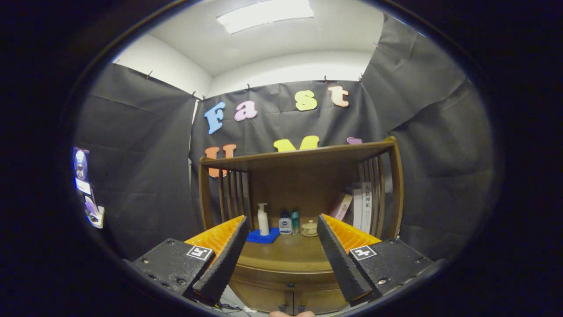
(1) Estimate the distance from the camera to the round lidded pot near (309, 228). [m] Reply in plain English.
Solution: Maybe 0.525 m.
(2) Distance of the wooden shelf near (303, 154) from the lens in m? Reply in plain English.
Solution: 0.328 m from the camera.
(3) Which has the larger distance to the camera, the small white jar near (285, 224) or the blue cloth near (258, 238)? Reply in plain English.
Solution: Looks like the small white jar.
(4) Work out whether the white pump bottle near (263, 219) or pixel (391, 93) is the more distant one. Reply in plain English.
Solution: It's pixel (391, 93).
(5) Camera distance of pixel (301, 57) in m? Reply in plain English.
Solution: Around 1.682 m.
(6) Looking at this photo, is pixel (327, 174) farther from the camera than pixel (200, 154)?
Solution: no
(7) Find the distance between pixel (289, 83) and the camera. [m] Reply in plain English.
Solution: About 1.317 m from the camera.
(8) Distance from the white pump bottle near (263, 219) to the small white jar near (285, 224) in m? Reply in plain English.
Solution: Around 0.105 m.
